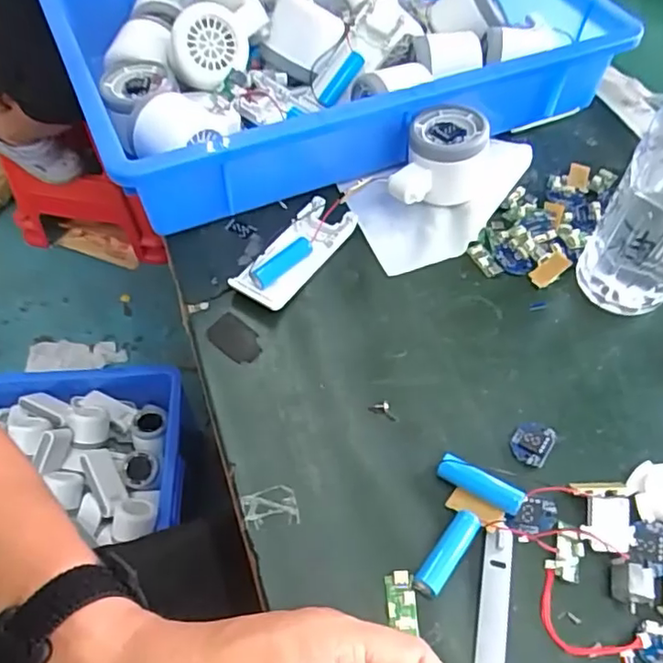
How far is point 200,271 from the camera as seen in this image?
0.427 meters

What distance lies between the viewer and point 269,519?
33.0cm

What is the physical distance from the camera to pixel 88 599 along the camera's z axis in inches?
9.54

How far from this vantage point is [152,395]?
3.323 feet

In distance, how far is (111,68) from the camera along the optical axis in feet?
1.579

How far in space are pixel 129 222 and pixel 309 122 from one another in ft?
3.293

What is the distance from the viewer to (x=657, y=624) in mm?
297

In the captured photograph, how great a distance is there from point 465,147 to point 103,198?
1.031m

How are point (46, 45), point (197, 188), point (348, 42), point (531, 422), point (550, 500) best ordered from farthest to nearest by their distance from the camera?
point (46, 45), point (348, 42), point (197, 188), point (531, 422), point (550, 500)

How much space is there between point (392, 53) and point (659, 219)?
0.920ft

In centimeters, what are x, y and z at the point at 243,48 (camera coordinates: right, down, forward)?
(-6.8, -21.8, 47.4)

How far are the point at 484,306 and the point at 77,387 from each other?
78.2 centimetres

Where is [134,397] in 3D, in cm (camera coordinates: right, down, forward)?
(-33.5, 11.5, 101.3)

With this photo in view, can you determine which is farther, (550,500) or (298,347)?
(298,347)

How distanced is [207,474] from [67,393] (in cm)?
29.0

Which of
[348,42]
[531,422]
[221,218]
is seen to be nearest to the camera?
[531,422]

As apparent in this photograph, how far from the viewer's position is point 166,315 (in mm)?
1336

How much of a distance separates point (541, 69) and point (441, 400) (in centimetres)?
27.0

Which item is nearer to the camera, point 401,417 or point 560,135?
point 401,417

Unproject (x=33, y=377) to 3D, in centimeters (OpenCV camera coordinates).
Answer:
(-48.5, 7.7, 97.5)

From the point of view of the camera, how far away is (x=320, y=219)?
44.4 cm

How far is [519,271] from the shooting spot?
1.430ft

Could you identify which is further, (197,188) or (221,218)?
(221,218)
